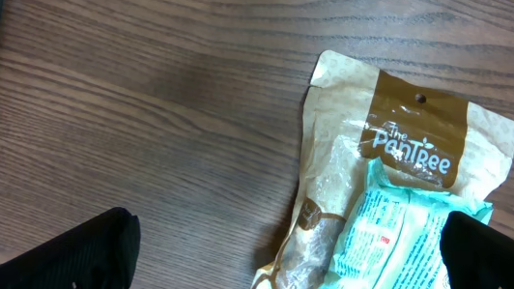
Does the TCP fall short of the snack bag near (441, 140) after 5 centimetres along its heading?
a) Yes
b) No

a

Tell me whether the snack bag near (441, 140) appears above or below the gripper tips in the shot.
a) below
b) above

b

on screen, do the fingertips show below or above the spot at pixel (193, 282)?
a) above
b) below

a

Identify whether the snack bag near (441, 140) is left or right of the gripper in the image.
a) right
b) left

a

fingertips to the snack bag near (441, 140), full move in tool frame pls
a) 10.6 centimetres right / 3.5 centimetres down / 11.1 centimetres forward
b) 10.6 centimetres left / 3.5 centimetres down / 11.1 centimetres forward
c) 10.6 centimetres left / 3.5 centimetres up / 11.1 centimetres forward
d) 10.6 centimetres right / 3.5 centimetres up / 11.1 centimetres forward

a

